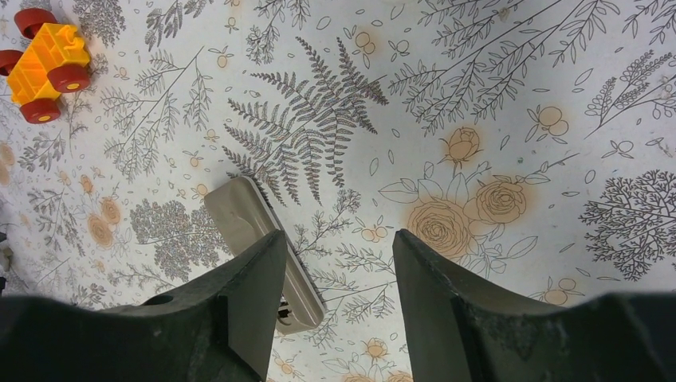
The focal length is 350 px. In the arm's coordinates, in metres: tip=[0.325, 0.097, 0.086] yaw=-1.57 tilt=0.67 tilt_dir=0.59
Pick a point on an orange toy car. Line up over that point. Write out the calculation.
Orange toy car: at (45, 71)
Going straight down, the gripper lands at: (394, 184)
Error right in the image ≈ -0.298 m
Error up in the image ≈ 0.073 m
Image right, in the arm's axes = (cos(yaw), sin(yaw)) = (cos(-1.57), sin(-1.57)) = (0.001, -1.000)
Image up, in the arm's axes = (-sin(yaw), cos(yaw)) = (1.000, 0.001)
Move = error right · image right + error up · image up = -0.298 · (0.001, -1.000) + 0.073 · (1.000, 0.001) = (0.073, 0.298) m
Goal = tip + move = (0.325, 0.097) + (0.073, 0.298) = (0.398, 0.395) m
Distance to move = √(0.073² + 0.298²) = 0.307 m
Lined up before moving (within 0.02 m)? 0.307 ≥ 0.02, so no
